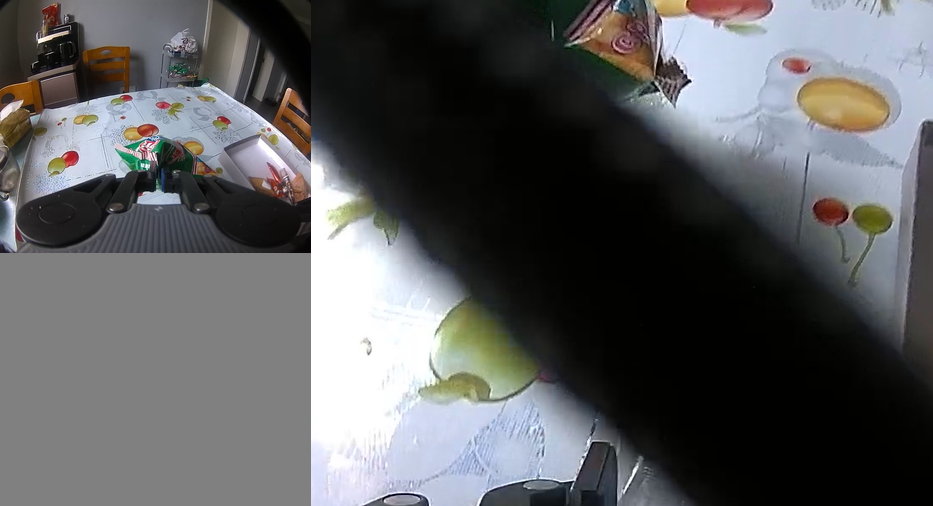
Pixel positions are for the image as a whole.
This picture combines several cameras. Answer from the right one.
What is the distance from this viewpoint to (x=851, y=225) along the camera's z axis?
0.921 feet

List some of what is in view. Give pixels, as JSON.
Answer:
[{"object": "thick black cable", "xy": [644, 247]}]

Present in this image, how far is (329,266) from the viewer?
298 millimetres

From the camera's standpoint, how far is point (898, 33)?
392 mm

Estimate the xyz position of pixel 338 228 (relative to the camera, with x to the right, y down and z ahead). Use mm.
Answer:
(-152, -15, 316)

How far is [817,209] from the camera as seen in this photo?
29.0 centimetres

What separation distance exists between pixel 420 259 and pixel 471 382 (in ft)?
0.254

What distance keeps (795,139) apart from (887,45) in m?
0.131

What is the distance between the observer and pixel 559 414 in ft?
0.767

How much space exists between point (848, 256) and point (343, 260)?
0.798 ft

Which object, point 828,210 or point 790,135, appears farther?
point 790,135

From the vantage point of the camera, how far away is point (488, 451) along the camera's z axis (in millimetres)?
226

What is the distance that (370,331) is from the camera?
10.58 inches

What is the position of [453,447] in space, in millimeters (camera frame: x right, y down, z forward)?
(-65, 73, 228)

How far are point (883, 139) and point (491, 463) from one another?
255 mm

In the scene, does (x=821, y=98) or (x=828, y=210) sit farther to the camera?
(x=821, y=98)

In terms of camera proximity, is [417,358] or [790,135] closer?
[417,358]

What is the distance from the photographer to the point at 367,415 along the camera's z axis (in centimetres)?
24.0
